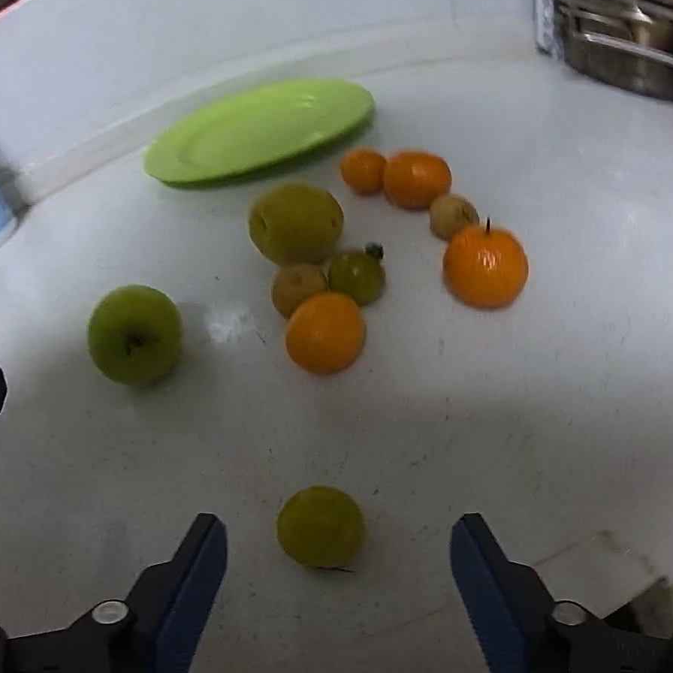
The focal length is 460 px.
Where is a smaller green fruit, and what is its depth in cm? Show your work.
Position in the image: (354, 272)
Opposite edges: (328, 280), (385, 272)
Apparent size = √((385 - 328)² + (280 - 272)²) = 58 px
True size ≈ 2.8 cm
Depth = focal length × true size / apparent size = 460 × 2.8 / 58 = 22.2 cm
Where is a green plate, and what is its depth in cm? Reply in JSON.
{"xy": [255, 129], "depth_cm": 39.9}
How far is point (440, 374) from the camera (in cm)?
20.2
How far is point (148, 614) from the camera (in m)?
0.074
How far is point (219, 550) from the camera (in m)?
0.105
